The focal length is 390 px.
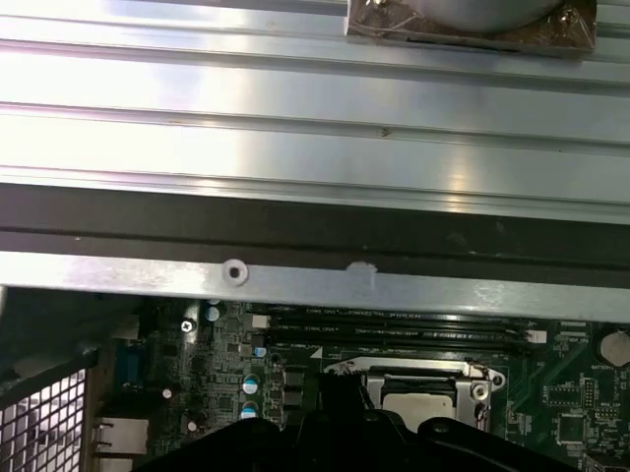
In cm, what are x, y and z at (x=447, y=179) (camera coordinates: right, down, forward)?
(8.7, -4.0, 25.3)

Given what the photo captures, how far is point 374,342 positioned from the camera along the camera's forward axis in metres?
0.22

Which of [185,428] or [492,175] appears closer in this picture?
[185,428]

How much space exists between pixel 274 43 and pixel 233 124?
2.28 inches

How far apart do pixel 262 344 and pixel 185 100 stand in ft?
0.52

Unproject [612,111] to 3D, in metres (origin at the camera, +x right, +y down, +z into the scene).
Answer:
(0.199, -0.086, 0.256)

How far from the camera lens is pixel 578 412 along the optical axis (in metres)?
0.22

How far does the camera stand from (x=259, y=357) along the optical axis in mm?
216

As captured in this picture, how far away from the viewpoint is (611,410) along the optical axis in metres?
0.22

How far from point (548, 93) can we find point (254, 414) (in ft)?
0.89

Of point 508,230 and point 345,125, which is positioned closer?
point 508,230

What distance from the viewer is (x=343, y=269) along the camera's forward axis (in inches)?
2.80

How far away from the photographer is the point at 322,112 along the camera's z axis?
25.0 cm

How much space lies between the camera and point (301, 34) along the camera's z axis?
249 millimetres

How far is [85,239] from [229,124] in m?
0.19

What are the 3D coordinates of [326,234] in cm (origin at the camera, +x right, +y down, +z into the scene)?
(0.2, -0.1, 7.0)

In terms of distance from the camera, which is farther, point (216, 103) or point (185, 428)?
point (216, 103)

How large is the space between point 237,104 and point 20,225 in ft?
0.65

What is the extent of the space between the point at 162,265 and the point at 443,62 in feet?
0.81

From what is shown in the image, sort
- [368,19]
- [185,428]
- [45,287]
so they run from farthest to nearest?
[368,19], [185,428], [45,287]

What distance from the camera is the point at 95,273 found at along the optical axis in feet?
0.23

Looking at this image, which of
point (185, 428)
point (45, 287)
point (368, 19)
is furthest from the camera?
point (368, 19)

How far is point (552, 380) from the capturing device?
221mm
